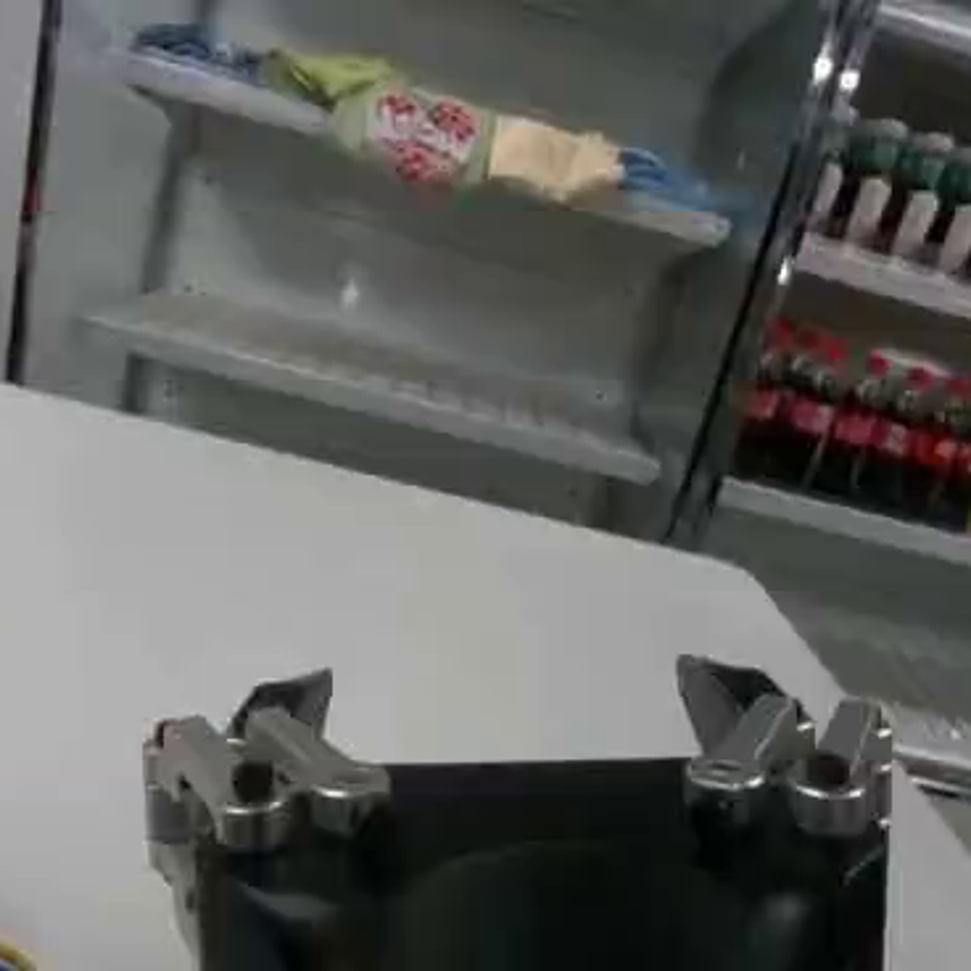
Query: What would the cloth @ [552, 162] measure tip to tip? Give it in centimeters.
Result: 18.1 cm
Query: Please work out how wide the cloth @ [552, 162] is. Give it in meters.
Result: 0.097 m
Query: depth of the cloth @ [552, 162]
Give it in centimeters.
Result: 121.2 cm
